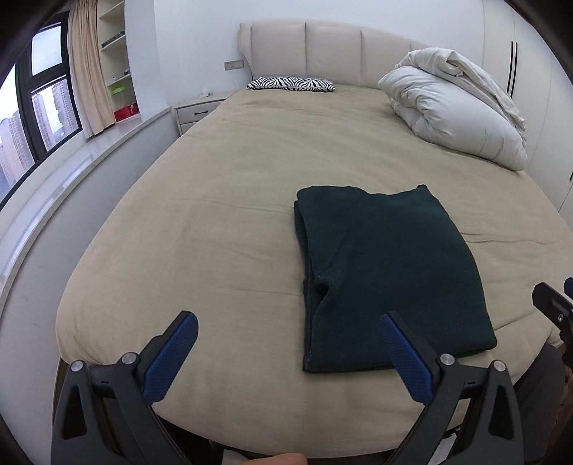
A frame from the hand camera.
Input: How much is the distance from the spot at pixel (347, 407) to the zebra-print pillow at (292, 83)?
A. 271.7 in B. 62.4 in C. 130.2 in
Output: B
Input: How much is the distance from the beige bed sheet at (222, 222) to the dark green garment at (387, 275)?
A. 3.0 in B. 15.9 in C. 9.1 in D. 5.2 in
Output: C
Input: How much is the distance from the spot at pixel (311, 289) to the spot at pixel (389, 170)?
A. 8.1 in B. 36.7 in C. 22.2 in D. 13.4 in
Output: D
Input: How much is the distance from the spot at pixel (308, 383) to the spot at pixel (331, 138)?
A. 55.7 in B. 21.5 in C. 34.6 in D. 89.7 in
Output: B
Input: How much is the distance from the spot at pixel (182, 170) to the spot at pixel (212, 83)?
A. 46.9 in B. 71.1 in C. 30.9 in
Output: B
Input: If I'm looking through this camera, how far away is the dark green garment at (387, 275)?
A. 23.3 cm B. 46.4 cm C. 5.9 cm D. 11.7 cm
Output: A
